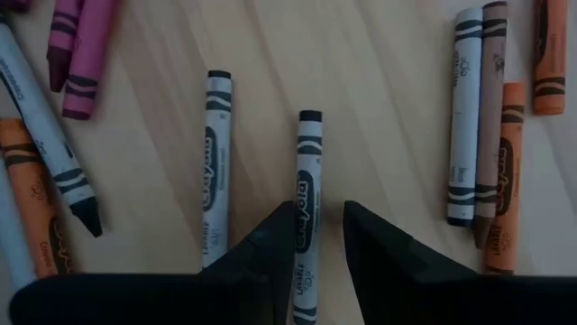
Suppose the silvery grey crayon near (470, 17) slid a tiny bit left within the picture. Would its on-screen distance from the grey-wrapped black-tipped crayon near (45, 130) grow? no
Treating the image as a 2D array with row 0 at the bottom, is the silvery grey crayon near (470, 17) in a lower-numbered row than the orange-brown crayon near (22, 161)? no
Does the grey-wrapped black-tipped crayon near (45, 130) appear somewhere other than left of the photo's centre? no
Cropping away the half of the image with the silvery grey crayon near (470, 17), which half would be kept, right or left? left
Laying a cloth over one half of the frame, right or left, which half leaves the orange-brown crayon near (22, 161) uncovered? right
